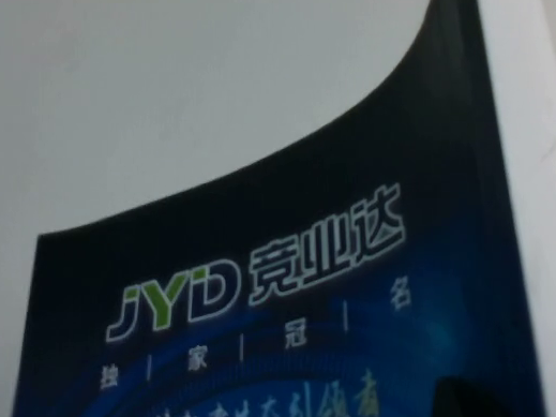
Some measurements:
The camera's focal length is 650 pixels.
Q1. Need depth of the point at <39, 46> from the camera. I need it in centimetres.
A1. 74.8

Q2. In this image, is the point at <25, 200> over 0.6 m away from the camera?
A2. Yes.

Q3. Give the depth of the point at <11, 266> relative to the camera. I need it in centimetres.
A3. 79.2

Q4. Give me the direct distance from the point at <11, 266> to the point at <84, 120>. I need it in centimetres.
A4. 22.0

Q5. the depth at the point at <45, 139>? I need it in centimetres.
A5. 73.6

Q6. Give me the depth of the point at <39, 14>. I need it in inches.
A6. 29.5

